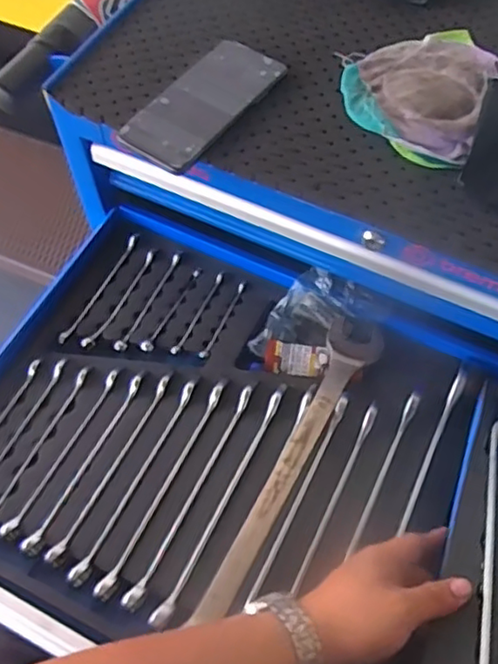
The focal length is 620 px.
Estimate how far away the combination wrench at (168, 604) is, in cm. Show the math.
Edge pixels: (285, 389), (154, 628)
True span across the view ≈ 24.2 cm
Apparent span = √((285 - 154)² + (628 - 389)²) = 273 px
Distance = focal length · true span / apparent span = 620 · 24.2 / 273 = 55.0 cm
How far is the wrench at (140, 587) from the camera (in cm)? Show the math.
Edge pixels: (253, 389), (127, 609)
True span across the view ≈ 22.7 cm
Apparent span = √((253 - 127)² + (609 - 389)²) = 254 px
Distance = focal length · true span / apparent span = 620 · 22.7 / 254 = 55.4 cm
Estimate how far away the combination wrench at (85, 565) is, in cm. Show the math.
Edge pixels: (195, 385), (72, 585)
True span across the view ≈ 21.3 cm
Apparent span = √((195 - 72)² + (585 - 385)²) = 235 px
Distance = focal length · true span / apparent span = 620 · 21.3 / 235 = 56.2 cm
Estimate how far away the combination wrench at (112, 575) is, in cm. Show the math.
Edge pixels: (226, 383), (98, 598)
True span across the view ≈ 22.7 cm
Apparent span = √((226 - 98)² + (598 - 383)²) = 250 px
Distance = focal length · true span / apparent span = 620 · 22.7 / 250 = 56.3 cm
